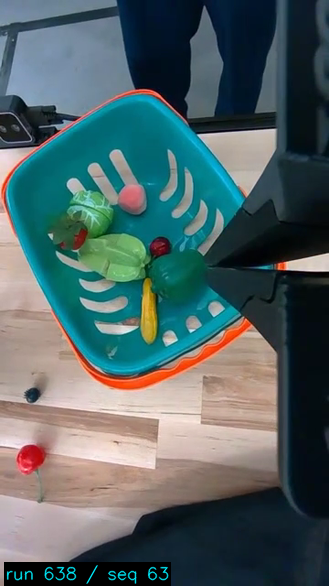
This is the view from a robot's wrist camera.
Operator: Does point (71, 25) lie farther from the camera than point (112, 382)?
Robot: Yes
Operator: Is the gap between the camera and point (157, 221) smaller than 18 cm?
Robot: No
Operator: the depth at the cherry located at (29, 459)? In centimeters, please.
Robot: Estimated at 28.0 cm.
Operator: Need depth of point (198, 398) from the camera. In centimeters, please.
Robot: Estimated at 28.2 cm.
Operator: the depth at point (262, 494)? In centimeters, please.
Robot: I'd estimate 24.0 cm.
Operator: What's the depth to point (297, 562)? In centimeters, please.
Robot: I'd estimate 21.7 cm.
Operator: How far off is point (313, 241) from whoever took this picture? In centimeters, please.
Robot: The camera is 7.2 cm from point (313, 241).
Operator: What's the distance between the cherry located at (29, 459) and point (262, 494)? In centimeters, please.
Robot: Close to 21.3 cm.
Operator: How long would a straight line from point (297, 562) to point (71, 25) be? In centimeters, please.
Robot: It's about 228.3 cm.
